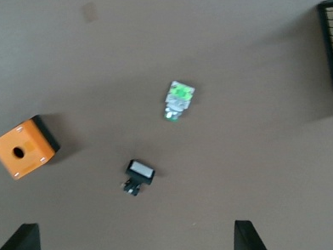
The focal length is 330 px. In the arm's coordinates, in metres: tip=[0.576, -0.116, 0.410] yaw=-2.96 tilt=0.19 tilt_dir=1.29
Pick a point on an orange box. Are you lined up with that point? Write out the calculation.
Orange box: pixel (22, 147)
Where the gripper would land: (175, 78)
Gap right in the image ≈ -0.252 m
Gap up in the image ≈ -0.104 m
Image right, in the arm's axes = (cos(yaw), sin(yaw)) = (cos(-2.96), sin(-2.96)) = (-0.984, -0.181)
Image up, in the arm's axes = (-sin(yaw), cos(yaw)) = (0.181, -0.984)
Move = gap right × image right + gap up × image up = -0.252 × (-0.984, -0.181) + (-0.104) × (0.181, -0.984) = (0.229, 0.148) m
New position = tip + move = (0.576, -0.116) + (0.229, 0.148) = (0.805, 0.032) m
Length of the move = √(0.229² + 0.148²) = 0.273 m
Lined up (within 0.02 m)? 0.273 ≥ 0.02, so no
